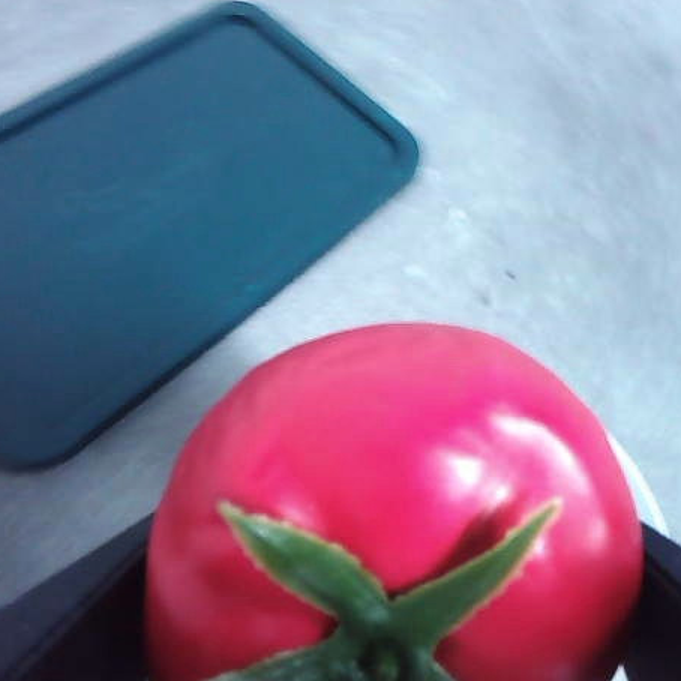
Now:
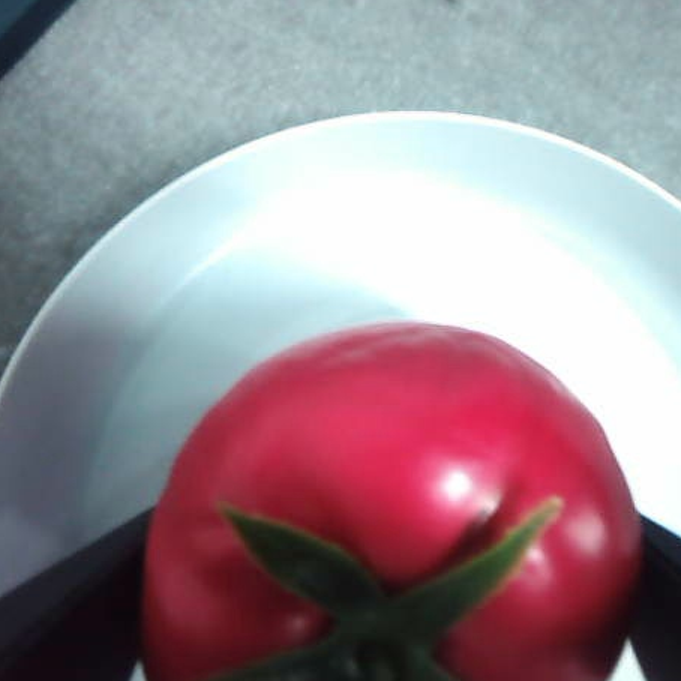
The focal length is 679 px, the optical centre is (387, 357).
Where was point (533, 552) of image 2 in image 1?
moved
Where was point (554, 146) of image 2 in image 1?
hidden
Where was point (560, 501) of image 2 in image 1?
moved
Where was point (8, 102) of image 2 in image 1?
[259, 320]
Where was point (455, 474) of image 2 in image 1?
moved
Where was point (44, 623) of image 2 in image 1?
on the gripper
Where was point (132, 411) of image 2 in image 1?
hidden
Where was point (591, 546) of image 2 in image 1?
moved
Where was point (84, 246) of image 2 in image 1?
hidden
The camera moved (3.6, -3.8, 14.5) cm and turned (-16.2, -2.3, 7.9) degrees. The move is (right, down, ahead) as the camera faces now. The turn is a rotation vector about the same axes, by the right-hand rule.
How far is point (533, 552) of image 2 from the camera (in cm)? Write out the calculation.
Same point in image 1: it moved, so can't triangulate
Depth ≈ 8.2 cm
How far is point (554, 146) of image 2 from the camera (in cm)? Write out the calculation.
Same point in image 1: hidden, so can't triangulate
Depth ≈ 16.1 cm
